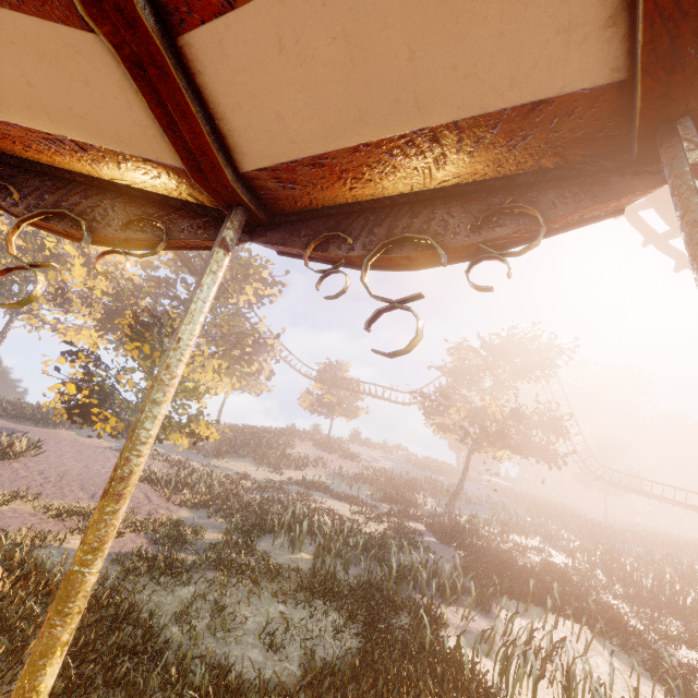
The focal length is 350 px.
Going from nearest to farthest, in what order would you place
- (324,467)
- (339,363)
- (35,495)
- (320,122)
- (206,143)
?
(320,122) → (206,143) → (35,495) → (324,467) → (339,363)

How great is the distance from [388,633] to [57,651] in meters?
9.57

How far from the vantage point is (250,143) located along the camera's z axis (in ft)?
5.06

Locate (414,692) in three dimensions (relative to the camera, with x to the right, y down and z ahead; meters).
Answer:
(1.13, 5.86, 5.96)

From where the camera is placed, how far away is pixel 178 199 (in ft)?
7.09

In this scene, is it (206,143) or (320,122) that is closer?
(320,122)

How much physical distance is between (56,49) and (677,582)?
3234cm

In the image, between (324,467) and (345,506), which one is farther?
(324,467)

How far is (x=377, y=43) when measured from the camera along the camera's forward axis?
112cm

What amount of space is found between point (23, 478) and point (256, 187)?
18910 mm

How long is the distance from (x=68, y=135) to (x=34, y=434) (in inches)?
1219

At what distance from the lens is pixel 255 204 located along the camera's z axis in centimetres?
194

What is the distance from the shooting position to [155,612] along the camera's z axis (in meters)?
6.50

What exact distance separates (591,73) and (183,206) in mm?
2064

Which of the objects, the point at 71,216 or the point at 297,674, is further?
the point at 297,674

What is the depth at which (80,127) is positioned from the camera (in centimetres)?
164

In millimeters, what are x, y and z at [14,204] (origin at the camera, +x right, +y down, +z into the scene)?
(-1914, -827, 1998)

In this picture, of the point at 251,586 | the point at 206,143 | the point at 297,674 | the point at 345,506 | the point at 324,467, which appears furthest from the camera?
the point at 324,467

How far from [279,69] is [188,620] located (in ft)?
29.5

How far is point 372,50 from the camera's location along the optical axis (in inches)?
44.9

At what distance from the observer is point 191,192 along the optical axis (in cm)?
203

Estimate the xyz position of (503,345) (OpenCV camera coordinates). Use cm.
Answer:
(1158, -29, 2619)

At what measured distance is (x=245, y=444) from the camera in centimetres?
3809
